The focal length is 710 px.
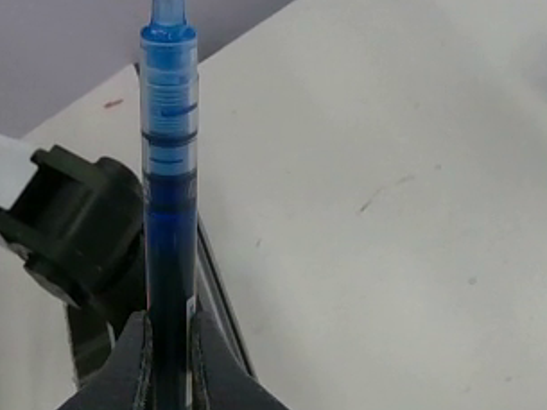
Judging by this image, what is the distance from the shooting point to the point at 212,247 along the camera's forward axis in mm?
544

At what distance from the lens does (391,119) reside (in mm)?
541

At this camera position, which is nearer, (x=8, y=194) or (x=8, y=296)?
(x=8, y=194)

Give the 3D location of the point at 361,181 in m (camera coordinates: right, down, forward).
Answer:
(0.061, -0.016, 0.519)

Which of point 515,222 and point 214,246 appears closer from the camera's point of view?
point 515,222

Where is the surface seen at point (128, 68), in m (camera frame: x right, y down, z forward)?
(-0.150, -0.140, 0.720)

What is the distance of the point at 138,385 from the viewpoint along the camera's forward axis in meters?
0.104

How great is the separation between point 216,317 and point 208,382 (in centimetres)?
39.5

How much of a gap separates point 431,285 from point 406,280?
0.055 feet

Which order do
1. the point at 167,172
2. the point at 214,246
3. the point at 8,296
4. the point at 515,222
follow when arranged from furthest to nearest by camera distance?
the point at 8,296
the point at 214,246
the point at 515,222
the point at 167,172

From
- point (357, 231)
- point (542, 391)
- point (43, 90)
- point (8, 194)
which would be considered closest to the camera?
point (542, 391)

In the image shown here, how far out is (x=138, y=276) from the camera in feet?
1.539

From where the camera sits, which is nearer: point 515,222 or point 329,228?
point 515,222

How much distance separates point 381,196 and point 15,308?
12.84 inches

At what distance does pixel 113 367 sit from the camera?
112 millimetres

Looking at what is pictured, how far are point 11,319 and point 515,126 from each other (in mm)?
425

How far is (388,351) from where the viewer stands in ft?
1.423

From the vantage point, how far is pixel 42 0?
651mm

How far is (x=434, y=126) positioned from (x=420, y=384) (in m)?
0.193

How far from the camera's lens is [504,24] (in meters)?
0.547

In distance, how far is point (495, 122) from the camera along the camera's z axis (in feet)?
1.634

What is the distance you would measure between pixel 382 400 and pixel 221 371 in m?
0.324

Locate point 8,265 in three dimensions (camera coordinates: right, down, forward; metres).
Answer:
(-0.247, 0.057, 0.630)
